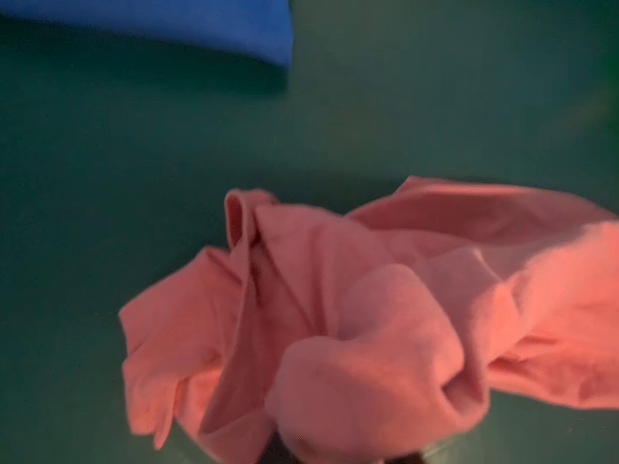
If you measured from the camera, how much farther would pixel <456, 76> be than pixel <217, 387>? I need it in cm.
Around 13.5 centimeters, I think.

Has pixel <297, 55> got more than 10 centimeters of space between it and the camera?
yes

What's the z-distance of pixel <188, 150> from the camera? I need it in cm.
Roughly 24.2 centimeters.

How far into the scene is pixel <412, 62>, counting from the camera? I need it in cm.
Roughly 29.2 centimeters from the viewpoint.

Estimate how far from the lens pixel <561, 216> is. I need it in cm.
24.9 centimeters, roughly.

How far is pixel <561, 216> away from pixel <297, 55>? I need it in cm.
Roughly 28.0 centimeters in a straight line.

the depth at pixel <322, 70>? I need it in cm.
Estimated at 27.4 centimeters.

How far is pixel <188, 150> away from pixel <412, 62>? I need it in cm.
Best guess: 22.8 centimeters.

